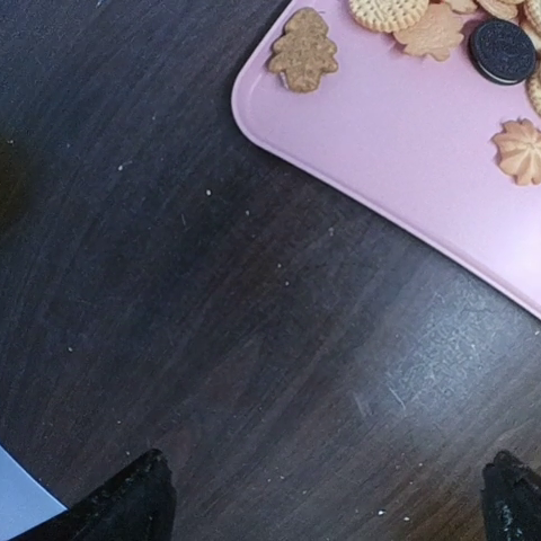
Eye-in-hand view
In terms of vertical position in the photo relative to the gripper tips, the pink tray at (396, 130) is further up.
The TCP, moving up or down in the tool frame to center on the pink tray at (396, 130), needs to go 8 centimeters up.
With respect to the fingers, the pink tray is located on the right.
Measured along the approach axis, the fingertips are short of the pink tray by 16 centimeters.
